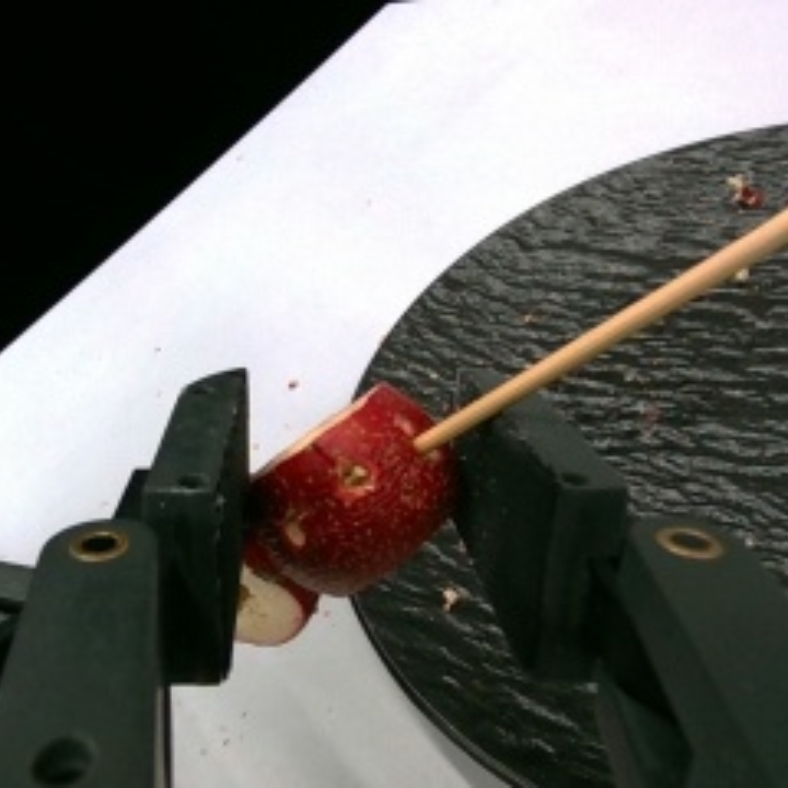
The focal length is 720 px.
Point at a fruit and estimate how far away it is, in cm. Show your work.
Position in the image: (349, 500)
Edge pixels: (270, 560), (418, 452)
Apparent size = sqrt((418 - 270)^2 + (560 - 452)^2) = 183 px
Physical size ≈ 2.4 cm
Depth = focal length * physical size / apparent size = 720 * 2.4 / 183 = 9.4 cm
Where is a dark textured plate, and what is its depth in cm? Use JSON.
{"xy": [779, 415], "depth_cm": 17.5}
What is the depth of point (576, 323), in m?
0.226
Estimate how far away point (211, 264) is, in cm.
42.3
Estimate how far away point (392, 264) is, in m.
0.323
